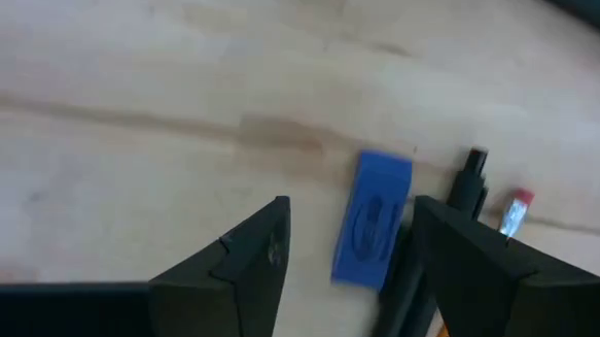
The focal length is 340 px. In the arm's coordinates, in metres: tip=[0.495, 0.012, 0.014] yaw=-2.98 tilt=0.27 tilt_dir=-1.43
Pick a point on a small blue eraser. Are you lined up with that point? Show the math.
Small blue eraser: at (373, 215)
Where the gripper would land: (355, 201)
Gap right in the image ≈ 0.006 m
Gap up in the image ≈ -0.006 m
Image right, in the arm's axes = (cos(yaw), sin(yaw)) = (cos(-2.98), sin(-2.98)) = (-0.987, -0.161)
Image up, in the arm's axes = (-sin(yaw), cos(yaw)) = (0.161, -0.987)
Move = gap right × image right + gap up × image up = 0.006 × (-0.987, -0.161) + (-0.006) × (0.161, -0.987) = (-0.007, 0.005) m
Goal = tip + move = (0.495, 0.012) + (-0.007, 0.005) = (0.488, 0.017) m
Length of the move = √((-0.007)² + 0.005²) = 0.009 m
Lined up (within 0.02 m)? 0.009 < 0.02, so yes
